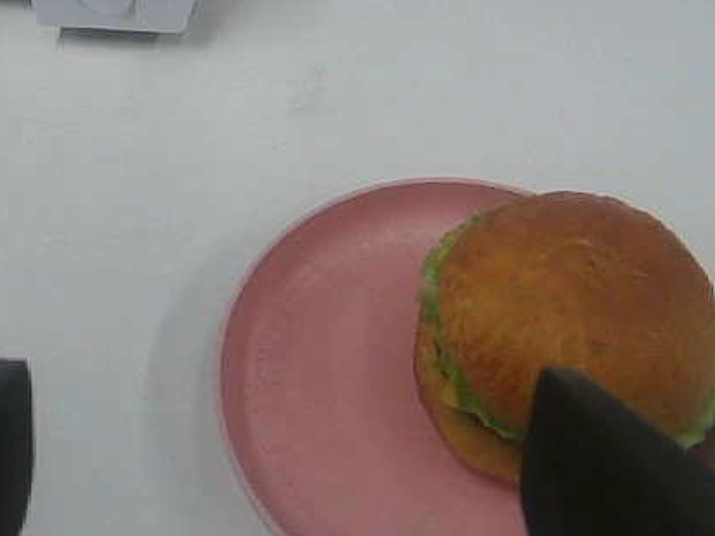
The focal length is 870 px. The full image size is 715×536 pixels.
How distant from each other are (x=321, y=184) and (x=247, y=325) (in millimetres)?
102

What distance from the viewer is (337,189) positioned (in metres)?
0.45

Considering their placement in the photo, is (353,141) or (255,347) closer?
(255,347)

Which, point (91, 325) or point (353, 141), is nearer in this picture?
point (91, 325)

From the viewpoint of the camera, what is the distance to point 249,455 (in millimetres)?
354

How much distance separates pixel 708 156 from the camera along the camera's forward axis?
478 mm

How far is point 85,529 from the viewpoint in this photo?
0.34 meters

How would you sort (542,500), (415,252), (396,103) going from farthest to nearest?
1. (396,103)
2. (415,252)
3. (542,500)

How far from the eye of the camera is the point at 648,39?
1.758 ft

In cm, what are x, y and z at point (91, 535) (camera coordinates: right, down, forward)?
(-10.4, 10.4, 34.2)

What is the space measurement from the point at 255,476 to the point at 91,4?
29.4 cm

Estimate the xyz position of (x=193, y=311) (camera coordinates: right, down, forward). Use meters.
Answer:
(-0.077, 0.020, 0.404)

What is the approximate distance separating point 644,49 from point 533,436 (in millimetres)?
459

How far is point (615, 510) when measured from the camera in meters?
0.10

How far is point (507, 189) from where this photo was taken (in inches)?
16.73

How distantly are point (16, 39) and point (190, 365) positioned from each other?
0.863ft

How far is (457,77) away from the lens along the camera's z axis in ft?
1.67

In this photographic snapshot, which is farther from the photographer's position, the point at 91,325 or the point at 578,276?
the point at 91,325

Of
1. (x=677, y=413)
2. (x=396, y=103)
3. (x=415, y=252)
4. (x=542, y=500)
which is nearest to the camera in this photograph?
(x=542, y=500)

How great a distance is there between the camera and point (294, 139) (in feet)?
1.55

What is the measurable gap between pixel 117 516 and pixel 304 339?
0.11 m

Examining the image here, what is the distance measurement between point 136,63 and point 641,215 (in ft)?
1.04

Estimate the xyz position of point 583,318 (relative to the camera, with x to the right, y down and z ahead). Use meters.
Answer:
(0.071, 0.016, 0.286)
